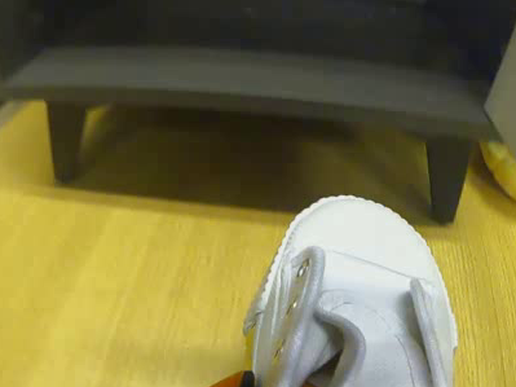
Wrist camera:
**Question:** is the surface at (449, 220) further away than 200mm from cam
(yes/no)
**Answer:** Yes

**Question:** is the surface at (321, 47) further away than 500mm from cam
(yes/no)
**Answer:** No

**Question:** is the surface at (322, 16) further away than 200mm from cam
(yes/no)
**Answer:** Yes

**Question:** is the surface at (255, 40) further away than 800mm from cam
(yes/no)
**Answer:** No

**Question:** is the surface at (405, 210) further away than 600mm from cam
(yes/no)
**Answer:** No

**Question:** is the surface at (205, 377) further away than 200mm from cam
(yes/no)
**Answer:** Yes

